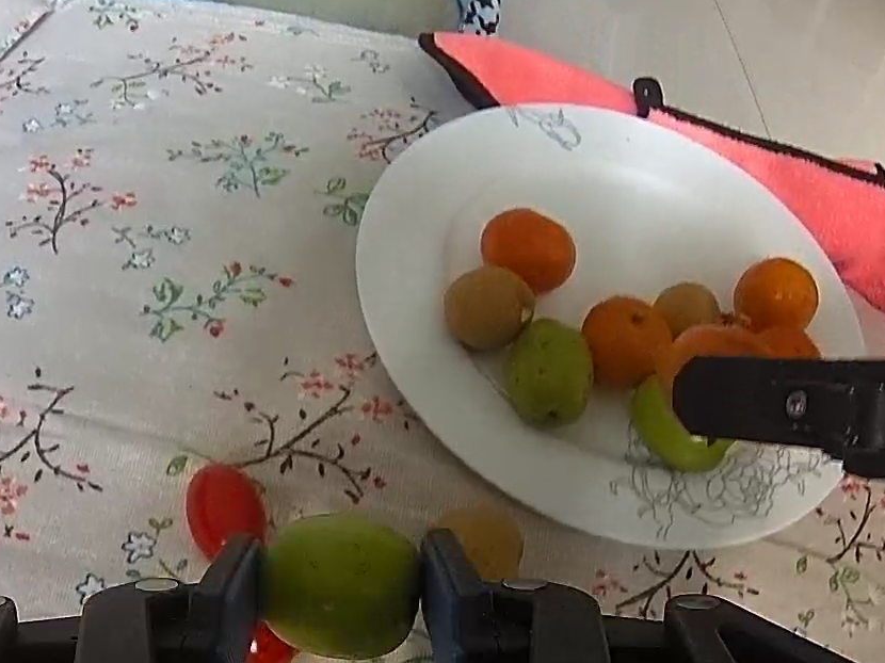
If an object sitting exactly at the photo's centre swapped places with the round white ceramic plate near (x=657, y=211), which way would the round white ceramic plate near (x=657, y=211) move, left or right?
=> left
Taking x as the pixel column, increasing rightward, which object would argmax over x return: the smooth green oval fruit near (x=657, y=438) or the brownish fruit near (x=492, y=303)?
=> the smooth green oval fruit
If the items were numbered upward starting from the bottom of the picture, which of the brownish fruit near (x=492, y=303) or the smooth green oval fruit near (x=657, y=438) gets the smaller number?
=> the smooth green oval fruit
